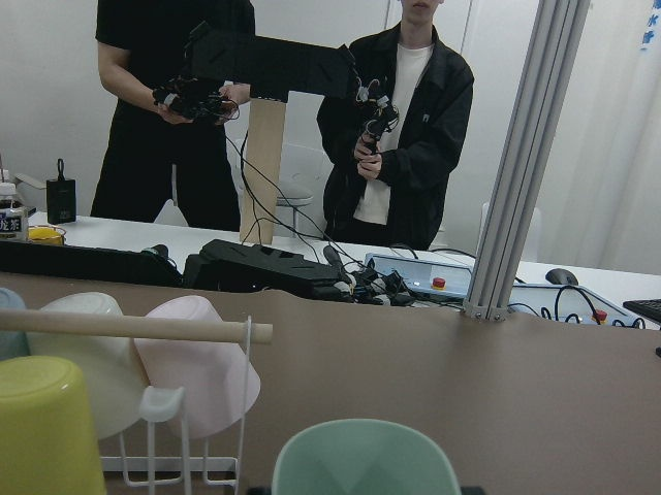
- camera distance difference the point at (413, 137) vs the point at (545, 338): 0.9 meters
- further back: the point at (386, 336) or the point at (178, 179): the point at (178, 179)
- distance the point at (545, 338) to the point at (413, 137): 1.0 meters
- the point at (151, 132) distance from viewpoint: 1.7 meters
